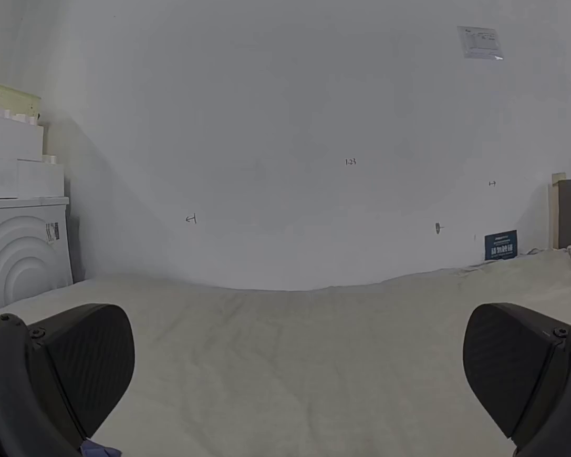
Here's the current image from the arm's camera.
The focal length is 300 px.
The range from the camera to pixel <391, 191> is 108.0cm.
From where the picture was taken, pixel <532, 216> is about 102.7cm away.
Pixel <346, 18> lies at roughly 99.3cm from the camera.
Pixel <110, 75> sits 113.5cm from the camera.
